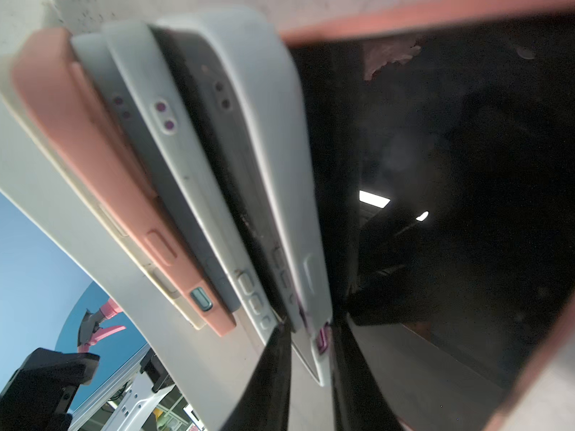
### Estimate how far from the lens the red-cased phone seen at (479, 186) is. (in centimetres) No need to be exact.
5 cm

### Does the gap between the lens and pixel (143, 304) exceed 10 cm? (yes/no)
yes

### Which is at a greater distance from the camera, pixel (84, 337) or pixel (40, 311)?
pixel (40, 311)

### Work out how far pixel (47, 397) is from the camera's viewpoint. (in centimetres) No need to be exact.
28 cm

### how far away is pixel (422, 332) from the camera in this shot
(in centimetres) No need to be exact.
8 cm

